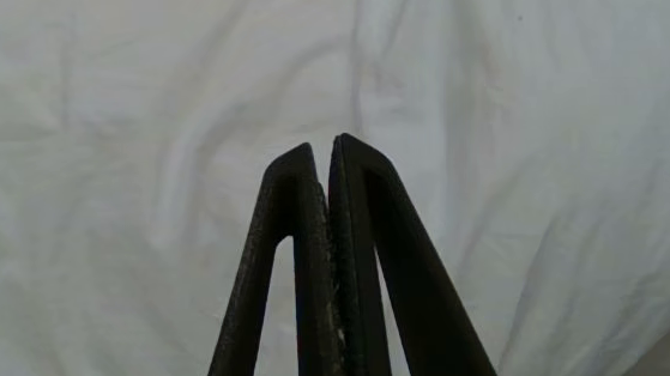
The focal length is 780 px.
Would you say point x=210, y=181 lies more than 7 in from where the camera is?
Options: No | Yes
Yes
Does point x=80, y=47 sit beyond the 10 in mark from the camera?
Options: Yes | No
Yes
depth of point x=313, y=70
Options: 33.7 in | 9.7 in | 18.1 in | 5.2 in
18.1 in
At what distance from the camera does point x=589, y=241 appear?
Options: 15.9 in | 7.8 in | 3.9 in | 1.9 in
15.9 in
